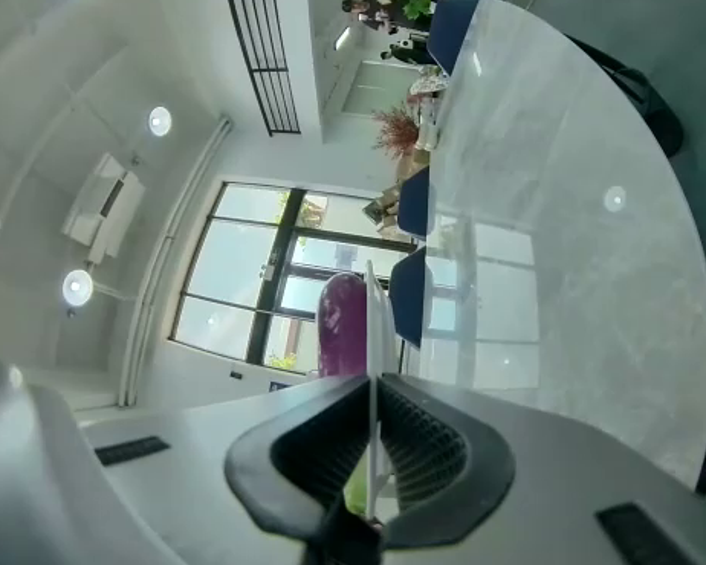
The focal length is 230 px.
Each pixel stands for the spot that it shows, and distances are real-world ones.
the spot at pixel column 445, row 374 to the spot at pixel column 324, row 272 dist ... 379 centimetres
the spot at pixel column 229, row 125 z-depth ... 447 centimetres
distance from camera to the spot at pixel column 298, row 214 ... 446 centimetres
